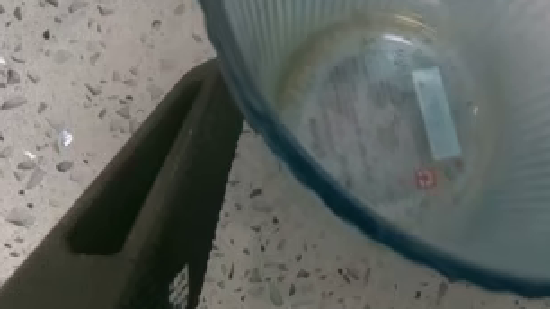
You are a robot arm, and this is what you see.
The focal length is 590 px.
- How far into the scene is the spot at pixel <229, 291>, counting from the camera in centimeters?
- Roughly 16 cm.
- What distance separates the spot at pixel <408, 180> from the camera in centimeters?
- I'd estimate 16 cm.
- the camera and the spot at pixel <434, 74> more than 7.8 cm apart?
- Yes.
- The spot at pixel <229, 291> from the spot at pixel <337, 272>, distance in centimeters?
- Close to 3 cm.
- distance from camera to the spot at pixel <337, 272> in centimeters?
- 17 cm, roughly.
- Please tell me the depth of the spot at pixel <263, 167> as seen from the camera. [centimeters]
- Approximately 17 cm.
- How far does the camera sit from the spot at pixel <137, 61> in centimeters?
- Looks like 17 cm.
